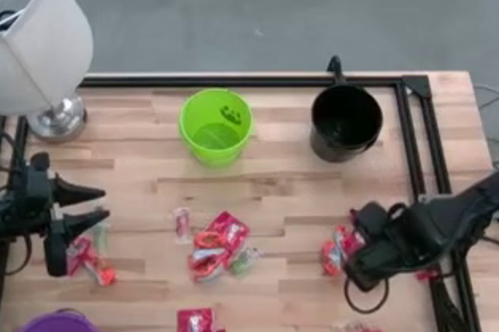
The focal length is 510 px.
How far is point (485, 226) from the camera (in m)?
0.89
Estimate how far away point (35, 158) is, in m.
0.76
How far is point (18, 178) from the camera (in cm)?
69.9
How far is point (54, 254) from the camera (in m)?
0.67
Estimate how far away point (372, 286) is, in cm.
86.4
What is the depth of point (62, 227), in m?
0.71
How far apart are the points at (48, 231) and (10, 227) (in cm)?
5.1
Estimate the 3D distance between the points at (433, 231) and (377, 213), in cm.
17.1
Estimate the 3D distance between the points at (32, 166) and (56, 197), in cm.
8.9
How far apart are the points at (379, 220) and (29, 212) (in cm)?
57.3
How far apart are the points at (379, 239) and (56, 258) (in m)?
0.48
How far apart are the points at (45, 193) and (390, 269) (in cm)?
51.8
